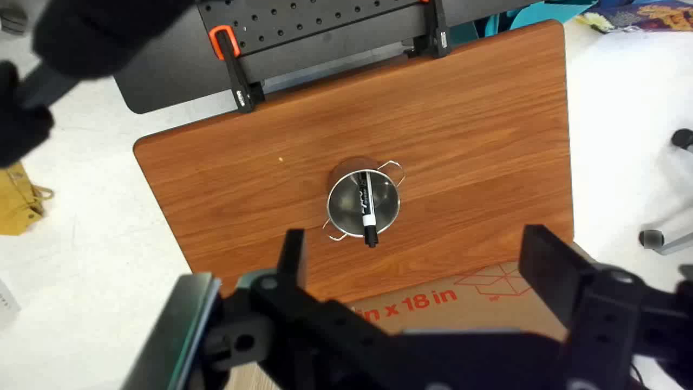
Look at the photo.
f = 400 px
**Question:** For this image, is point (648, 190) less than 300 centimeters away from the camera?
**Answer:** yes

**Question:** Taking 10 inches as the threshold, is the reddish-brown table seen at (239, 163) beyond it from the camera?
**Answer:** yes

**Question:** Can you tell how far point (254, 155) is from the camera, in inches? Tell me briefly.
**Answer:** Point (254, 155) lies at roughly 22.0 inches from the camera.

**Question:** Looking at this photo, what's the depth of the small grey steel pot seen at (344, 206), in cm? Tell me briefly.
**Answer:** The small grey steel pot seen at (344, 206) appears at a camera distance of 59.1 centimeters.

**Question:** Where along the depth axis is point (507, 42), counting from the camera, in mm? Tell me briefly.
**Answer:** Point (507, 42) lies at roughly 519 millimeters from the camera.

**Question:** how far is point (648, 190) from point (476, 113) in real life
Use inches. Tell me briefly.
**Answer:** From point (476, 113) to point (648, 190) it is 48.4 inches.

